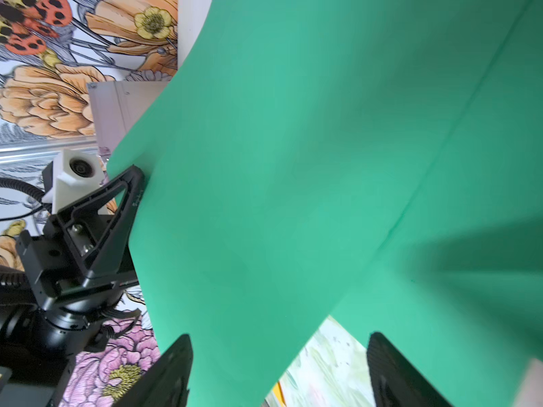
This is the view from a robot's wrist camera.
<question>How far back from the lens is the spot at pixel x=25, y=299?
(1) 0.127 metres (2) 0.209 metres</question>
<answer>2</answer>
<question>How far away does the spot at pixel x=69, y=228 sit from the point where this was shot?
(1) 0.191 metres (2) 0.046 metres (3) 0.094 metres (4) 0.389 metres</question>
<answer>1</answer>
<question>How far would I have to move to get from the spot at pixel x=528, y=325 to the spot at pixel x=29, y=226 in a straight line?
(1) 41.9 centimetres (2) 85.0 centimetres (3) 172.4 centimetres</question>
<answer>2</answer>
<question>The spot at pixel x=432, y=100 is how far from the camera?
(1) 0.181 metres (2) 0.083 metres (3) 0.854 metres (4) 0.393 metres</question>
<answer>2</answer>
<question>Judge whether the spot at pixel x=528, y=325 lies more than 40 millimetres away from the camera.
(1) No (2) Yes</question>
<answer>2</answer>
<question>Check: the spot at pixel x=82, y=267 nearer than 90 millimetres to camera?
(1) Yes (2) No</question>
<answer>2</answer>
